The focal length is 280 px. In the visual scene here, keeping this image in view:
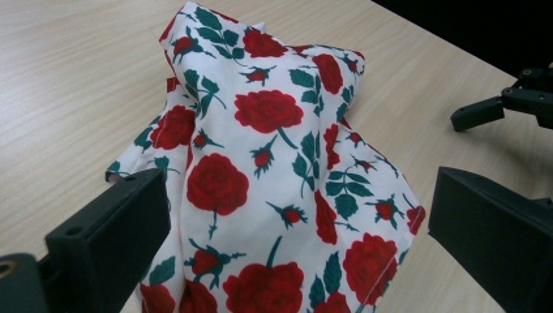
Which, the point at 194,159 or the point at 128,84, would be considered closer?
the point at 194,159

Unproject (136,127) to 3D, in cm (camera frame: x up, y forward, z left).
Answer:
(2.3, 22.0, 10.9)

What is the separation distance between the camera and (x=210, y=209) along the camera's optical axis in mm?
142

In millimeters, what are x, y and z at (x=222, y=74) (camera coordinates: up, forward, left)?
(48, 166, 32)

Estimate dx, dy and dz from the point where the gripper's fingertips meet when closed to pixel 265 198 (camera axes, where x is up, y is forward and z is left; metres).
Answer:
(-0.014, 0.030, 0.015)

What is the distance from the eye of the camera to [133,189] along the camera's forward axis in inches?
2.93

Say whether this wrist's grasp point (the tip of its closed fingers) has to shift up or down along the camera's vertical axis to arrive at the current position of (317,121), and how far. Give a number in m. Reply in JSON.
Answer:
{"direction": "up", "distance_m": 0.029}

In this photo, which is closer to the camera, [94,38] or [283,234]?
[283,234]

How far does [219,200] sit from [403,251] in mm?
119

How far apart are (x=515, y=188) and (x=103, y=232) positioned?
311mm

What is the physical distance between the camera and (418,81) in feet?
1.028

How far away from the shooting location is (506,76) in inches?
13.74

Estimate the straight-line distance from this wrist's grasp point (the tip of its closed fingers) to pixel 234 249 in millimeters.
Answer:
55

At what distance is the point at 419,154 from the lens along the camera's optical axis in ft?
0.827

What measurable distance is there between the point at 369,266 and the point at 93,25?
328 millimetres

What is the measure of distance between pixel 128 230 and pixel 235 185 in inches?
2.93

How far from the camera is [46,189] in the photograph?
0.597ft

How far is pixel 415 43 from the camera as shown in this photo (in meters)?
0.357

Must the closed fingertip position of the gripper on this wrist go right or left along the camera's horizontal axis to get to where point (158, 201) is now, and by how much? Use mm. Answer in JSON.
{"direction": "left", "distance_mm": 44}

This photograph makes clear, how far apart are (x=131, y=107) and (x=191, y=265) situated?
14.8 centimetres

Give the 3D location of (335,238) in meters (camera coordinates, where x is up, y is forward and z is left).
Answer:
(-0.048, 0.167, -0.035)

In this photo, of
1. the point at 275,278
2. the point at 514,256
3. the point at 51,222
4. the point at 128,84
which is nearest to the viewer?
the point at 514,256

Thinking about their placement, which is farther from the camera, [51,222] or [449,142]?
[449,142]

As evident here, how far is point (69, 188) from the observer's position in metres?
0.185

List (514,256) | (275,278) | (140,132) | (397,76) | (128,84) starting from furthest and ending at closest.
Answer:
(397,76), (128,84), (140,132), (275,278), (514,256)

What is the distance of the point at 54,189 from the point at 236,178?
13.2 cm

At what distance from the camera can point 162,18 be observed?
30.3 cm
